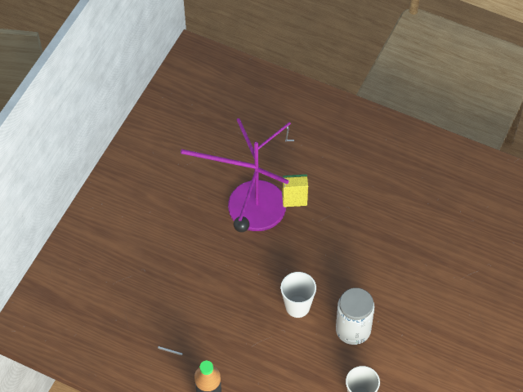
The estimated depth of the cup seen at (298,293) from the camera is 11.0 feet.
The distance from the camera to the bottle seen at (207,378) comes out to 10.2 feet.
In this image, the depth of the surface at (354,336) is roughly 10.7 feet.
From the viewpoint of this photo, the sponge seen at (295,190) is 11.0 feet away.
Measured from the camera, the farther of the jar seen at (355,316) and the surface at (290,74) is the surface at (290,74).
